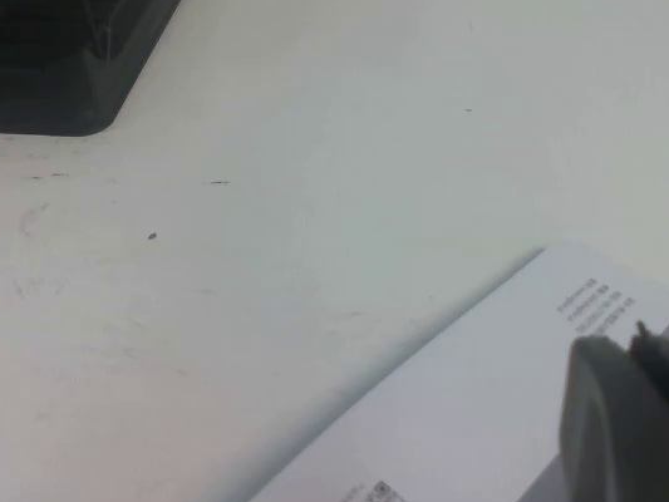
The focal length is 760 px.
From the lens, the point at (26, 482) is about 0.251 m away.
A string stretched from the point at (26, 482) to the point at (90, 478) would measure 0.021 m.
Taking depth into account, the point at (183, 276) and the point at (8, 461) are 0.101 m apart.
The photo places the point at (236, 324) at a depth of 0.302 m.
